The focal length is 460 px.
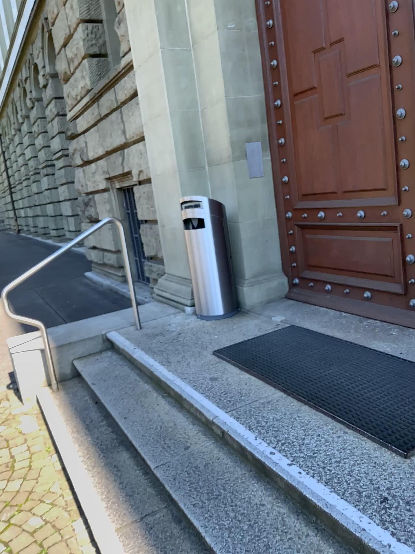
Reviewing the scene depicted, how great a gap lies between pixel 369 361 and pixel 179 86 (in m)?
2.81

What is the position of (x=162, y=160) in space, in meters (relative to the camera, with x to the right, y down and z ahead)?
(-0.40, -1.01, 4.22)

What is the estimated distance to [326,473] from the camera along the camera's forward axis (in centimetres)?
174

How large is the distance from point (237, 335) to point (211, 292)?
542 mm

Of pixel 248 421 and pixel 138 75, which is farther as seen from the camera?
pixel 138 75

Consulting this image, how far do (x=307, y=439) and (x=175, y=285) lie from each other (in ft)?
8.89

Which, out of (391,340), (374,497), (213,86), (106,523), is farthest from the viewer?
(213,86)

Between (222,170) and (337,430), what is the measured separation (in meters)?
2.68

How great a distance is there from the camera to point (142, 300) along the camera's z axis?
4.76 metres

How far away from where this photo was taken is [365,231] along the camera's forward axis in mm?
3289

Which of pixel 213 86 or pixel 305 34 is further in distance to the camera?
pixel 213 86

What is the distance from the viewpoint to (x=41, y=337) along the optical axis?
3.75m

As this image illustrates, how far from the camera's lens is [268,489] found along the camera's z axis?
1.92 meters

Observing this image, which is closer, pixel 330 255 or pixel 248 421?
pixel 248 421

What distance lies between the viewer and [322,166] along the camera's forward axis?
3.54 m

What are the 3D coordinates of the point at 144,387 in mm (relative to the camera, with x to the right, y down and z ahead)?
(-411, 774, 3088)

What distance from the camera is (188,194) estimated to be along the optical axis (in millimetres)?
4258

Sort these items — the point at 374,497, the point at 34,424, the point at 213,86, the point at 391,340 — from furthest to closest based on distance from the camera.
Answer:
the point at 213,86
the point at 34,424
the point at 391,340
the point at 374,497

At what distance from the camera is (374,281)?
330 centimetres

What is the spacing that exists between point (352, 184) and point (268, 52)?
137cm

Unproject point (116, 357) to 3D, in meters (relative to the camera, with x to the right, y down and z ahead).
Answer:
(-0.73, 0.70, 3.79)

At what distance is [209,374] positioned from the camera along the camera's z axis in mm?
2809

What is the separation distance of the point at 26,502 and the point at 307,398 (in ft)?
5.26
